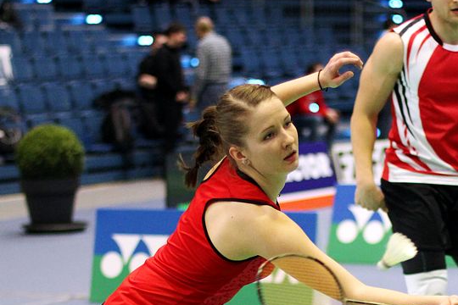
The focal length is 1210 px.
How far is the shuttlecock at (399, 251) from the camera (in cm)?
401.6
